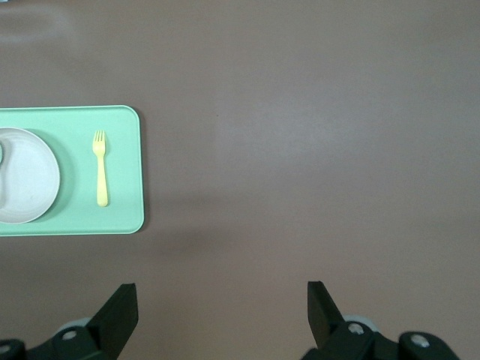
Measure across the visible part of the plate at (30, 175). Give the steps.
Actual span ≈ 18.5 cm
Edges: (30, 132), (30, 220)
Span in the image = 220 − 132 = 88 px
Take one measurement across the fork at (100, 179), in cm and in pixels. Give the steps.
Actual span ≈ 15.7 cm
Edges: (98, 130), (102, 206)
Span in the image = √((102 − 98)² + (206 − 130)²) = 76 px
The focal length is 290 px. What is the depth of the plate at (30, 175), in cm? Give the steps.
Depth = focal length × actual span ÷ span in the image = 290 × 18.5 ÷ 88 = 61.0 cm
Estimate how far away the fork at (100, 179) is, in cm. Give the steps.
Depth = focal length × actual span ÷ span in the image = 290 × 15.7 ÷ 76 = 59.9 cm
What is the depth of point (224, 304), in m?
0.628
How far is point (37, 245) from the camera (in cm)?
62.1
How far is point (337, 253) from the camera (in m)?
0.616
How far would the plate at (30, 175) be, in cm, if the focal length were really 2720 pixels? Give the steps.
Depth = focal length × actual span ÷ span in the image = 2720 × 18.5 ÷ 88 = 571.8 cm
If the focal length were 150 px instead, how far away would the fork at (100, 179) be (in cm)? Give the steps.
Depth = focal length × actual span ÷ span in the image = 150 × 15.7 ÷ 76 = 31.0 cm
